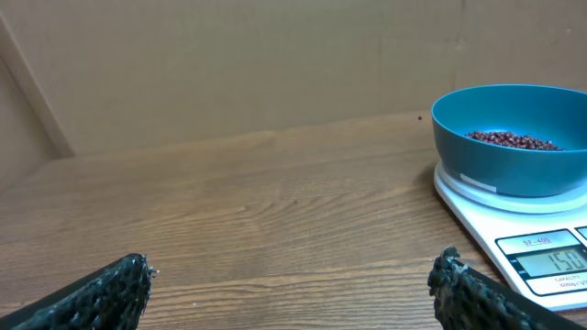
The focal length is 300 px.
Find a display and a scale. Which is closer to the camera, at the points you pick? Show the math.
Display: at (563, 260), depth ≈ 24.5 cm
Scale: at (528, 230), depth ≈ 27.2 cm
Comparison: 24.5 < 27.2
Answer: display
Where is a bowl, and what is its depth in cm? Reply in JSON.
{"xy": [541, 111], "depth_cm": 35.1}
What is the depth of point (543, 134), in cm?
35.3
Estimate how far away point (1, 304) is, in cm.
30.8
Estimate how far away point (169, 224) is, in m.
0.385
